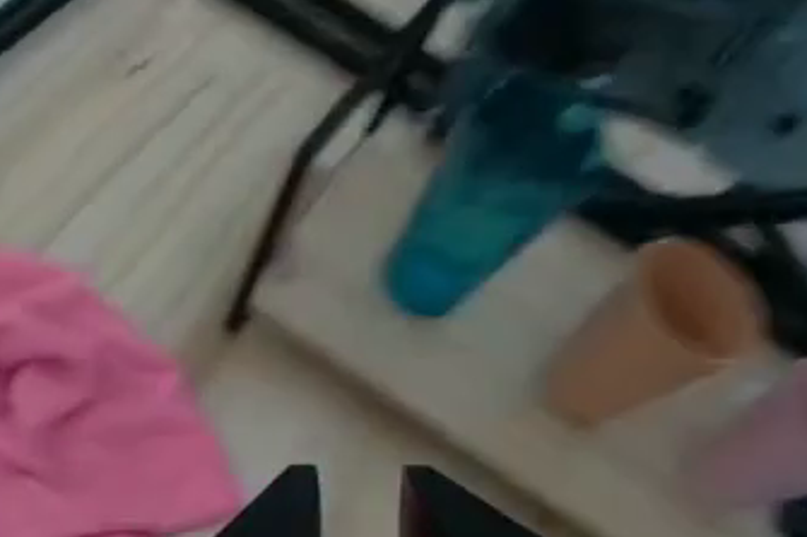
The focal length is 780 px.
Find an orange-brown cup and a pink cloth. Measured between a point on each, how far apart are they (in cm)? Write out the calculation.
Orange-brown cup: at (673, 323), depth ≈ 47.9 cm
Pink cloth: at (42, 451), depth ≈ 43.6 cm
Difference in the image plane ≈ 38.2 cm
Depth difference = 47.9 - 43.6 = 4.3 cm
Distance = √(difference in the image plane² + depth difference²) = √(38.2² + 4.3²) = 38.4 cm
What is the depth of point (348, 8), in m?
0.711
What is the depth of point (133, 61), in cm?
62.7
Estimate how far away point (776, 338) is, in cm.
66.9
